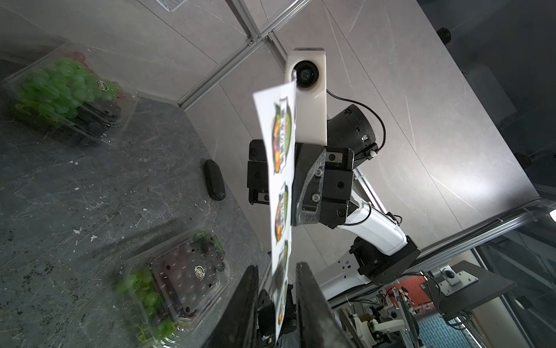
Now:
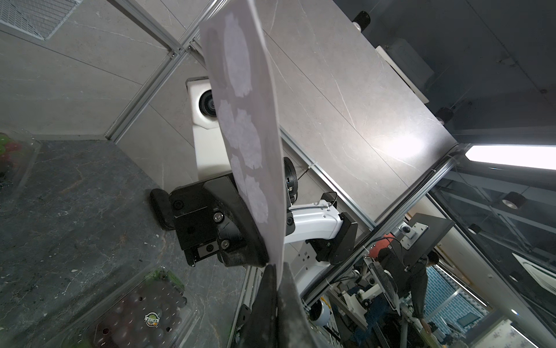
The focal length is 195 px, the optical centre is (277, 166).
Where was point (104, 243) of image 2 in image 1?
[167, 195]
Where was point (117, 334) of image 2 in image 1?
[173, 273]
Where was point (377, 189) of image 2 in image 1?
[425, 221]
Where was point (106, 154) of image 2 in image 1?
[177, 119]
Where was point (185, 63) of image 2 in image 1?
[259, 51]
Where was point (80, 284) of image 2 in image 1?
[147, 222]
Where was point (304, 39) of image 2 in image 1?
[382, 48]
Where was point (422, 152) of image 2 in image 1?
[491, 196]
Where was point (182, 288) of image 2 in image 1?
[223, 254]
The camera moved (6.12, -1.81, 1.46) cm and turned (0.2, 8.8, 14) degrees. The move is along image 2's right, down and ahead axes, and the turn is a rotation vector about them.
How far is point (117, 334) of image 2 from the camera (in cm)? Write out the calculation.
Match in image 1: (173, 273)
Lens distortion: small, but non-square pixels can throw off triangulation
Estimated depth ≈ 29.3 cm
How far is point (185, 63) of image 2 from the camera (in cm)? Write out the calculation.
Match in image 1: (259, 51)
Lens distortion: small, but non-square pixels can throw off triangulation
Estimated depth ≈ 76.1 cm
